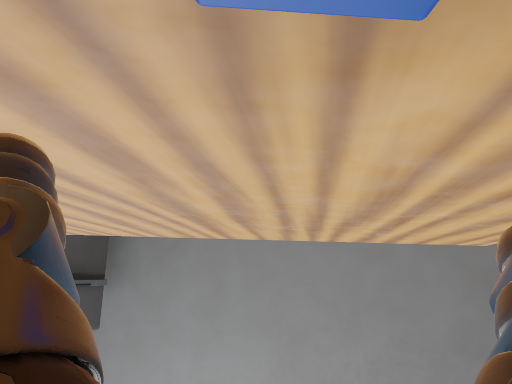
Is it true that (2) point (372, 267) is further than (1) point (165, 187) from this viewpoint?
Yes

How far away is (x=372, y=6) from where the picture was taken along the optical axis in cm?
9.7

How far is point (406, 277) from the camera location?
2.976 metres

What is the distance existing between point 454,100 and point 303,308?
3.000 meters

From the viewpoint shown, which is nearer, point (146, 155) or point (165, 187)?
point (146, 155)

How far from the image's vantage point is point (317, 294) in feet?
9.997

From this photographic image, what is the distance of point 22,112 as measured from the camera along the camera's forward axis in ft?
0.717

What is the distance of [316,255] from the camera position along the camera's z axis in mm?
3101

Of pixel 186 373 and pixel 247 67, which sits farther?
pixel 186 373

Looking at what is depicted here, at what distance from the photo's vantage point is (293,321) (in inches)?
119.57

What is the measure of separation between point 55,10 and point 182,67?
0.155ft

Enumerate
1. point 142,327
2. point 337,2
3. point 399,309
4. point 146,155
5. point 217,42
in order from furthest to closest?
point 142,327
point 399,309
point 146,155
point 217,42
point 337,2

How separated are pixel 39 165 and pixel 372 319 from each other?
10.197ft

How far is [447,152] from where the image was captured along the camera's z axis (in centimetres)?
25.7

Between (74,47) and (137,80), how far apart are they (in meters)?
0.029

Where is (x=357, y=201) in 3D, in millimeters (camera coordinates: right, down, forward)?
(103, 10, 433)

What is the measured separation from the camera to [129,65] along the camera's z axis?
16.3cm

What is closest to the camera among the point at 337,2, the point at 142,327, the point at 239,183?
the point at 337,2

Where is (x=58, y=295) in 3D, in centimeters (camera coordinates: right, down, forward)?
(-3.2, 1.7, 7.0)

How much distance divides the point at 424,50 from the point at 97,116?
15.8cm

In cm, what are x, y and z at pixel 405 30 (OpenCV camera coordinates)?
(4.7, -5.0, 13.3)

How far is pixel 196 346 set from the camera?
122.40 inches

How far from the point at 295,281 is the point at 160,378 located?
120.7 centimetres
